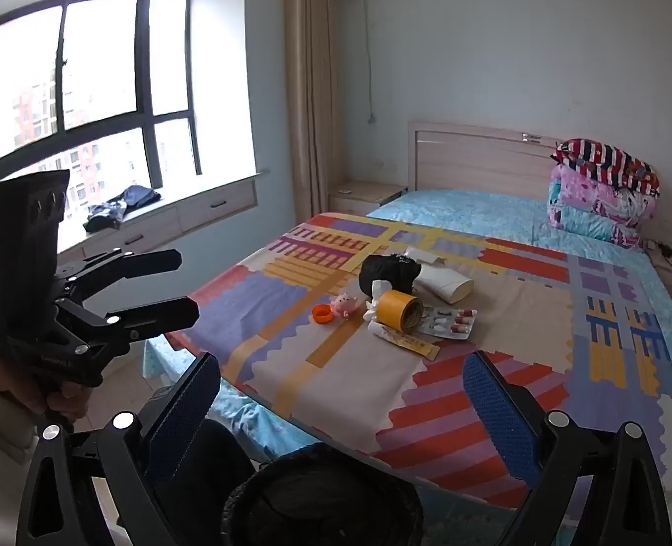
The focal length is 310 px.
Give the depth of pixel (263, 203) relative to the camera. Report lengths in feet. 6.3 ft
nearer the camera? pixel (117, 365) or pixel (222, 135) Pixel (117, 365)
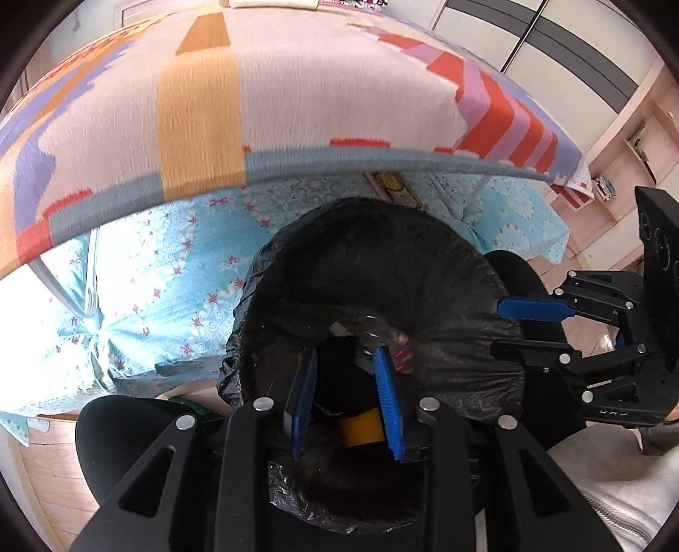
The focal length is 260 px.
Give the depth of pixel (232, 320) relative to the camera. Report lengths in feet. 0.9 ft
nearer the camera? pixel (338, 332) or pixel (352, 506) Pixel (352, 506)
